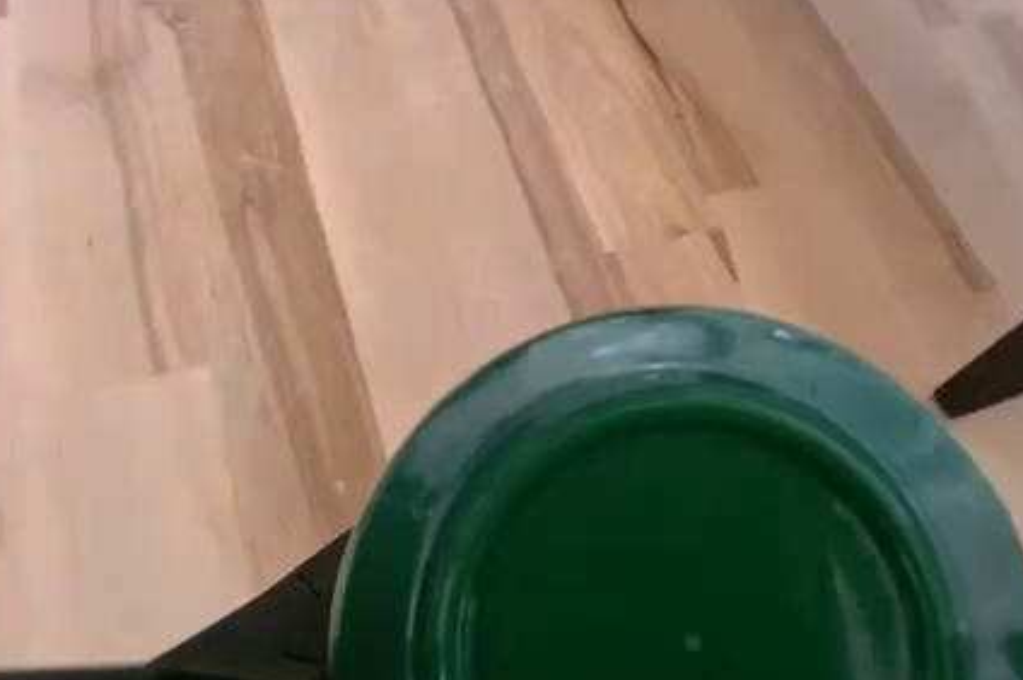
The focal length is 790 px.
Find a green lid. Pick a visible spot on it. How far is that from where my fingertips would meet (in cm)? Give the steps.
Where the fingertips would meet: pixel (619, 506), depth ≈ 10.9 cm
Green lid: pixel (688, 599), depth ≈ 5.2 cm
Forward = object depth - fingertip depth = 5.2 - 10.9 = -5.7 cm
Right of the fingertips ≈ -0.1 cm
Down from the fingertips ≈ -0.3 cm
Total distance = √(forward² + right² + down²) = √((-5.7)² + (-0.1)² + (-0.3)²) = 5.7 cm
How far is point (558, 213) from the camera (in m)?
0.27
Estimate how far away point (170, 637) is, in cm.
20.5
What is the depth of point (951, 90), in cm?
31.7
